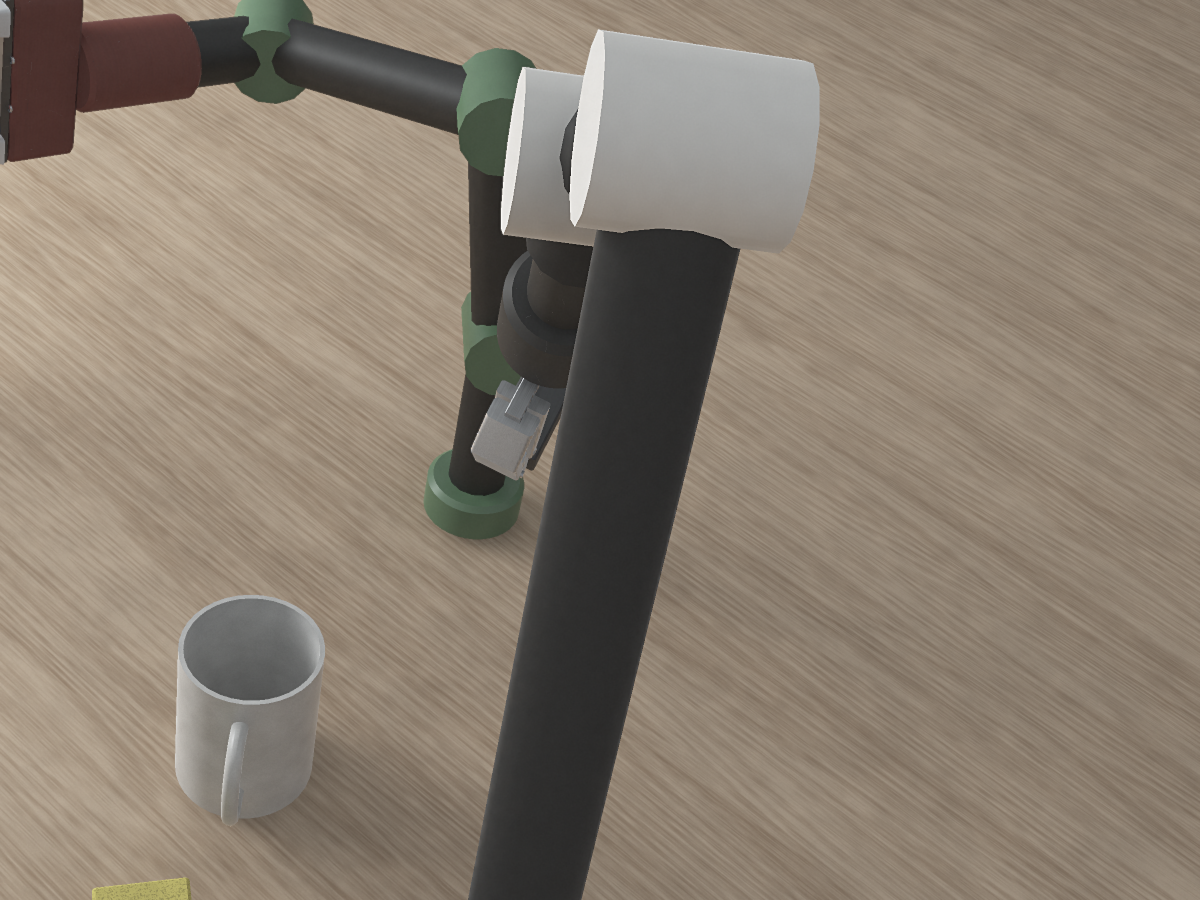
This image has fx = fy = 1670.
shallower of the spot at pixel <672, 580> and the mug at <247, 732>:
mug at <247, 732>
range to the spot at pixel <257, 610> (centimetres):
104.3
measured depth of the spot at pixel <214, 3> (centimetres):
180.1
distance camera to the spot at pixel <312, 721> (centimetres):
103.0
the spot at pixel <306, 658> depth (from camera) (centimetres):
105.1
